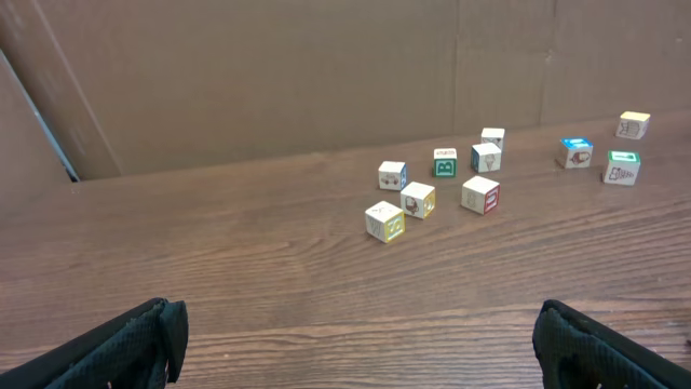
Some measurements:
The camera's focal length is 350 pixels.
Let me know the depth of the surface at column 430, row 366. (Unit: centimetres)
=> 25.4 cm
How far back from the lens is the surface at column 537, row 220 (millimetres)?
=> 381 mm
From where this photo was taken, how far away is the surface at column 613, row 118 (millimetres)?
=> 585 mm
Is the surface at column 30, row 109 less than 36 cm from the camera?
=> no
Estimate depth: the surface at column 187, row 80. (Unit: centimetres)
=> 59.0 cm
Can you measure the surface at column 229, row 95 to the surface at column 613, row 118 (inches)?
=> 25.7 in
